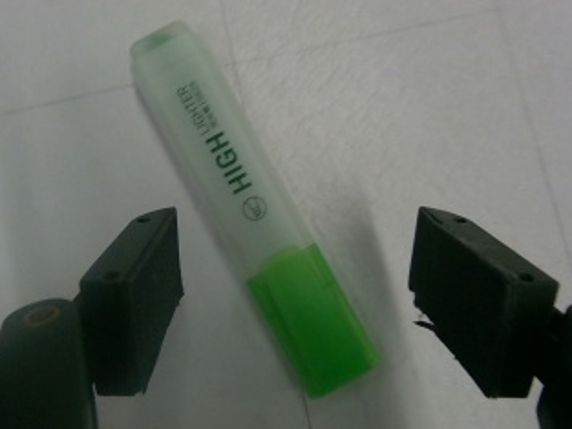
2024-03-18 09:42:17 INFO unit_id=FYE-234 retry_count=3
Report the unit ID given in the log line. The unit ID is FYE-234.
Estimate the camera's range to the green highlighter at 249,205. Approximately 11.4 centimetres
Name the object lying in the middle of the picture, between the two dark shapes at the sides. It is a green highlighter.
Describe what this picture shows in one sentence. A highlighter with a bright green cap and a pale translucent body lies on a white surface with faint lines, between the two black fingers of a gripper.
